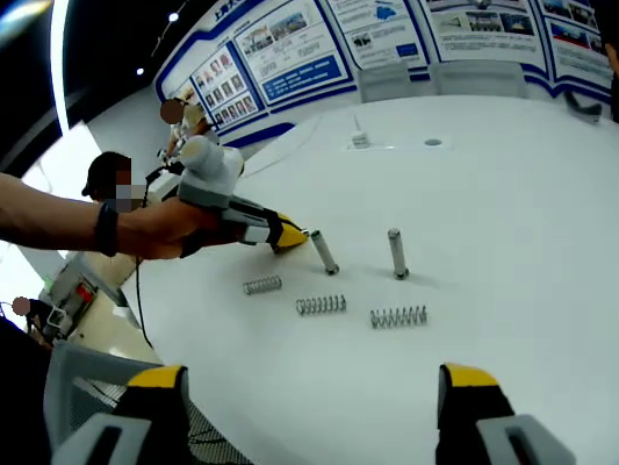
Which is closest to the camera between the surface at (266,341) and the surface at (182,264)?
That's the surface at (266,341).
Tell me the distance from the viewpoint to the surface at (163,142).
384.5 cm from the camera.
How far into the scene is the surface at (418,221), counting from the camera?
I'd estimate 29.4 cm.
the depth at the surface at (491,131)?
That's 42.1 cm.
Find the depth of the surface at (162,87).
Somewhere near 336.4 cm.
